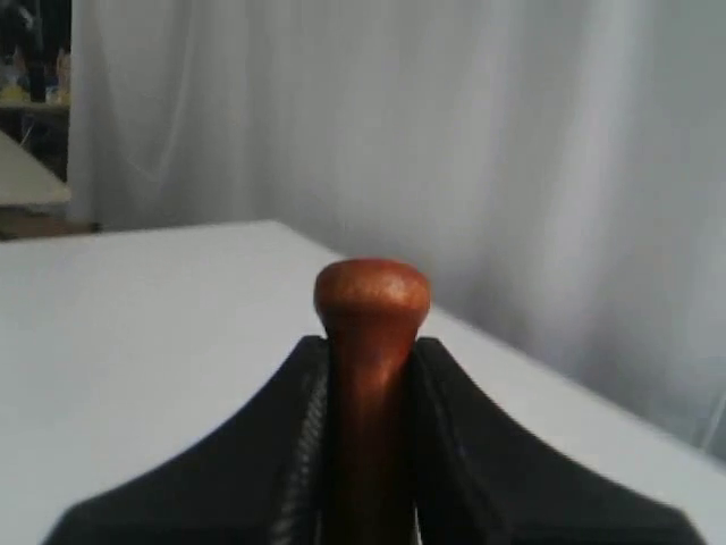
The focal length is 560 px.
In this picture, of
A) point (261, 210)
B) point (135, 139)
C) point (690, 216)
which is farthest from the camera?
point (135, 139)

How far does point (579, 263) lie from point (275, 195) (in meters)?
0.65

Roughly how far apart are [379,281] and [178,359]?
1.736ft

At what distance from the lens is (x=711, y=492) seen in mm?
482

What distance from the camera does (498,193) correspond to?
0.79 meters

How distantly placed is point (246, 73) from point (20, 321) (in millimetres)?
715

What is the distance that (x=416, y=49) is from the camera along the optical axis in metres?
0.84

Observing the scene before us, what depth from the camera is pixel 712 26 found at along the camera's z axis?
584 mm

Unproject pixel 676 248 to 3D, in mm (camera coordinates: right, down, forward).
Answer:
(357, -3, 640)

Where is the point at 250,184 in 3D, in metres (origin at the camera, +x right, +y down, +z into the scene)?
(-0.243, -0.144, 1.219)

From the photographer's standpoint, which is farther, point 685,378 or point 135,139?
point 135,139

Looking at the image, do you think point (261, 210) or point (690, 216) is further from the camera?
point (261, 210)

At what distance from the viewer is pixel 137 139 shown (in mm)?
1638

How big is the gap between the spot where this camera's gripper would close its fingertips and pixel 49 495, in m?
0.38

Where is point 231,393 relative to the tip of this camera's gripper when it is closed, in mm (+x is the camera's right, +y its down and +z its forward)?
(-126, 103, 419)

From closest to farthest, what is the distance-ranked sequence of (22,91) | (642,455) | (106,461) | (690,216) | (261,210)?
(106,461), (642,455), (690,216), (261,210), (22,91)

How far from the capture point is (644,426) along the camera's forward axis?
56.7 cm

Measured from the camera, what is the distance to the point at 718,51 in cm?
58.4

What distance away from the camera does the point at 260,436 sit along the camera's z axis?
7.6cm

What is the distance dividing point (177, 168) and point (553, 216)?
3.459ft

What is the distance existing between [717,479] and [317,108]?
0.80 meters

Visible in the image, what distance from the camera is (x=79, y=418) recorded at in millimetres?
481

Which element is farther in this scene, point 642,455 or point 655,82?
point 655,82

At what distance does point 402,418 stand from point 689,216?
653 mm

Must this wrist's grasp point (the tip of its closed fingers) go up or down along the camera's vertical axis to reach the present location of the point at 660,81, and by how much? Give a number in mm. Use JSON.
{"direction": "up", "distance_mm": 221}

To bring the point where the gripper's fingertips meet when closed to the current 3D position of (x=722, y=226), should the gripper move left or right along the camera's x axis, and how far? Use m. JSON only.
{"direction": "right", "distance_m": 0.384}

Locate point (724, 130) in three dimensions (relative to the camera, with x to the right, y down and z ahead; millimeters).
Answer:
(380, -126, 591)
